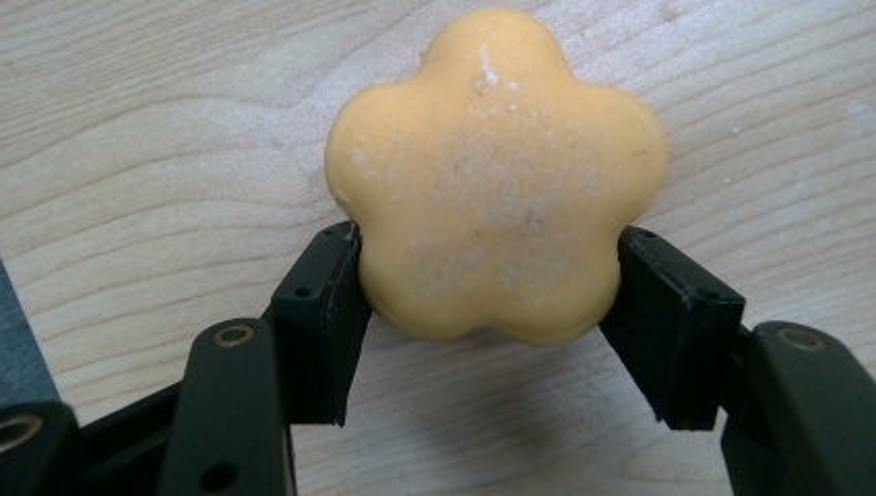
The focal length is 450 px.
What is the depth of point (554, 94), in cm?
7.5
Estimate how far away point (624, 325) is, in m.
0.084
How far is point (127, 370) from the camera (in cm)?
12.7
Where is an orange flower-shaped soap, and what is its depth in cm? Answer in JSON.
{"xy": [496, 160], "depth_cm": 7.6}
